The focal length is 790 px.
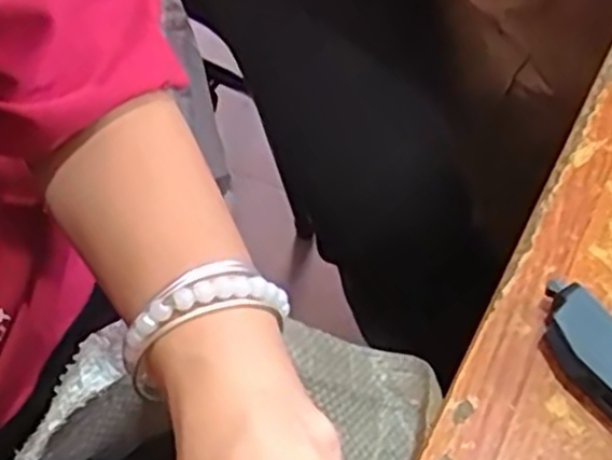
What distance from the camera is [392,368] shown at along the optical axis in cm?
44.2

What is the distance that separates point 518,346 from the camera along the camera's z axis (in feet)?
0.883

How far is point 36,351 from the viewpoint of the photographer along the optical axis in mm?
359

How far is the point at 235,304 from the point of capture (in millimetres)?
275

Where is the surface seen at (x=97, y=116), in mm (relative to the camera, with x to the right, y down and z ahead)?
(-83, -44, 319)

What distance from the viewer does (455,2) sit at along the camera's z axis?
2.031ft

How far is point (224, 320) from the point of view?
0.269 metres

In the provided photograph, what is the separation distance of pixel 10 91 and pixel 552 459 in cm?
22.9

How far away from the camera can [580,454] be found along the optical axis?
0.246m

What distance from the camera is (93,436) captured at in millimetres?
392

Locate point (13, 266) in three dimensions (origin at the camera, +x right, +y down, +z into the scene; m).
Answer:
(-0.129, 0.017, 0.349)

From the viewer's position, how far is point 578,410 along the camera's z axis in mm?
254

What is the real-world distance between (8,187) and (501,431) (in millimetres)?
252

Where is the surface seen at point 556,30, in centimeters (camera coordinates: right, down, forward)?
(16.5, -13.0, 53.0)

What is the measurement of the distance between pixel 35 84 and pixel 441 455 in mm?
197
